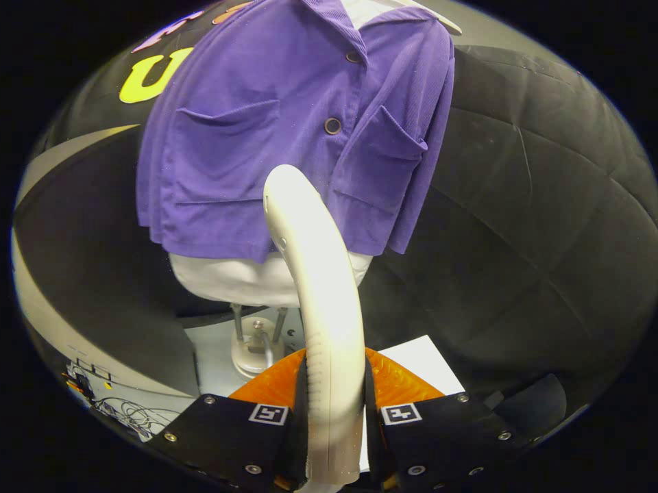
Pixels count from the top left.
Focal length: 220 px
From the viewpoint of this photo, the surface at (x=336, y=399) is 81mm away.
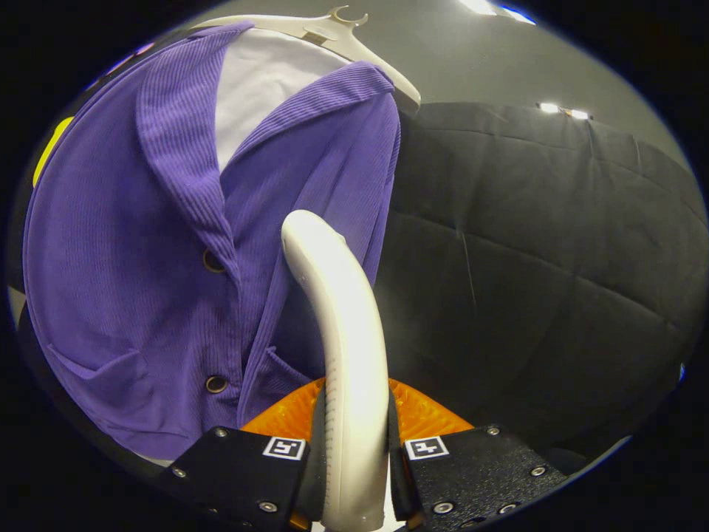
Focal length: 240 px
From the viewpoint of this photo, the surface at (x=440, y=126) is 721mm away.
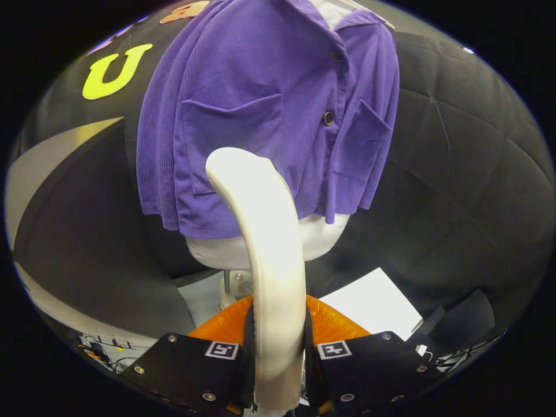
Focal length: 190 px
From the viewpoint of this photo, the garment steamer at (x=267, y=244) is 106mm away.
